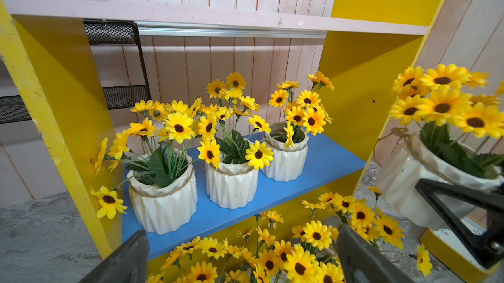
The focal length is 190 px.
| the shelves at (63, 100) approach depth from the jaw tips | 8.9 cm |
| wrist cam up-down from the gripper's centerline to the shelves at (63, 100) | Up: 3.5 cm |
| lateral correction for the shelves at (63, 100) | Left: 14.9 cm |
